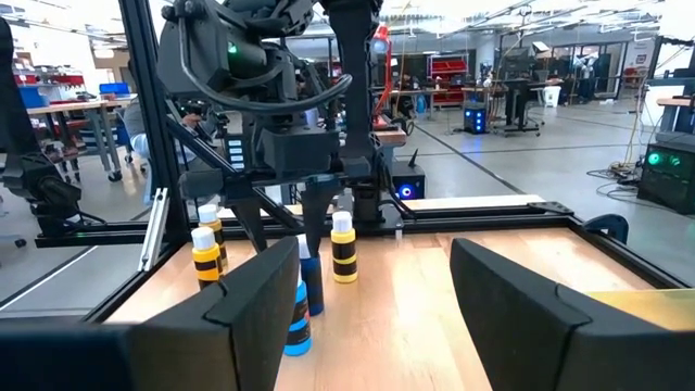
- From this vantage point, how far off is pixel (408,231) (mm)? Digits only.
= 651
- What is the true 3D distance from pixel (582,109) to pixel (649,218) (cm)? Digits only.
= 341.7
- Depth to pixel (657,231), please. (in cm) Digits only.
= 241.7
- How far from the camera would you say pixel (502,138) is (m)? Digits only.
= 5.310
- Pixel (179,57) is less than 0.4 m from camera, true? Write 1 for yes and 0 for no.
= 1
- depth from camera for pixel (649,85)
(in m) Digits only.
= 3.277
